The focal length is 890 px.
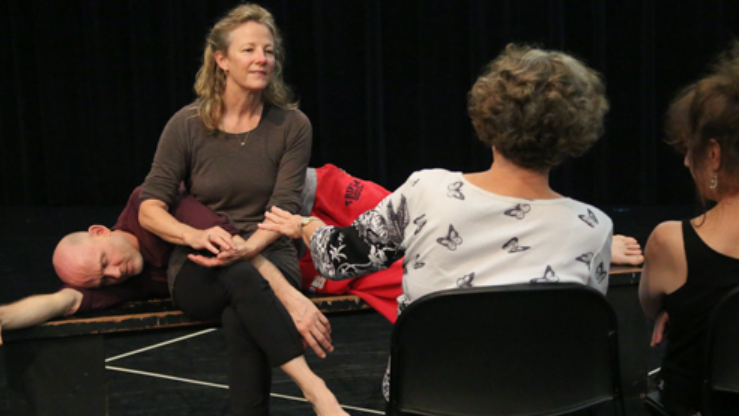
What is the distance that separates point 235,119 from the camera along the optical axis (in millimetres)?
2822

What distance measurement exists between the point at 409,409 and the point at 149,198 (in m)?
1.33

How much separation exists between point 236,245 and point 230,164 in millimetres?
380

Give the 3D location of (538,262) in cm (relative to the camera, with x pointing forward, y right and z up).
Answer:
(165, 31, -10)

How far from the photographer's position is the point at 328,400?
2.36 meters

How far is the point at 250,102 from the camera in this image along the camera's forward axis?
283 cm

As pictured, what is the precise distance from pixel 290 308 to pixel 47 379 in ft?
2.39

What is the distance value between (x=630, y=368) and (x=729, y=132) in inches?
53.4

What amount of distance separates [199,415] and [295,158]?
3.00 ft

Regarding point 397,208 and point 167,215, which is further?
point 167,215

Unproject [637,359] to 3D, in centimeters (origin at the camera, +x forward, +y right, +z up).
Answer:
(285, 86, -49)

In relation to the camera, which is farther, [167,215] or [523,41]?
[523,41]

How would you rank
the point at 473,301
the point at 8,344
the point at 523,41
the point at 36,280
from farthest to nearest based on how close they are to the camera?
the point at 523,41, the point at 36,280, the point at 8,344, the point at 473,301

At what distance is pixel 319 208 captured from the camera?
3005mm

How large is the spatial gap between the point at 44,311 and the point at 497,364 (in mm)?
1409

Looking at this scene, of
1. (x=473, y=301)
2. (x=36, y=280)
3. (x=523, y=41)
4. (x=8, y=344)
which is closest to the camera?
(x=473, y=301)

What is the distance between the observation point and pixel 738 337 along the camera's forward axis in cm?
165

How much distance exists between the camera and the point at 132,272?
265 centimetres

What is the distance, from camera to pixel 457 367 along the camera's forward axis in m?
1.60

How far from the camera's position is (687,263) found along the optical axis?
174 cm

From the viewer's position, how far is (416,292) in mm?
1747

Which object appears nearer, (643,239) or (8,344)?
(8,344)

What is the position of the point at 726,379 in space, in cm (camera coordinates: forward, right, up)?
(168, 68, -33)
